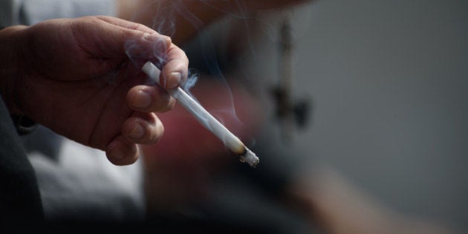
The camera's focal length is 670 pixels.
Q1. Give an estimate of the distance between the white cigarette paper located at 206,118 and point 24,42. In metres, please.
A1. About 0.128 m apart.

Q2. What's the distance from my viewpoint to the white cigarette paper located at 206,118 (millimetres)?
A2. Roughly 338 mm.

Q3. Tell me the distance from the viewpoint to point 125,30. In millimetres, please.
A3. That's 366 mm.

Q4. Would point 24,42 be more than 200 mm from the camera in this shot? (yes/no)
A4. Yes

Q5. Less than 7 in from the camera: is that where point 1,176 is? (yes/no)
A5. No

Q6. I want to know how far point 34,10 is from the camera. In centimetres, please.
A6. Roughly 48.5 cm.

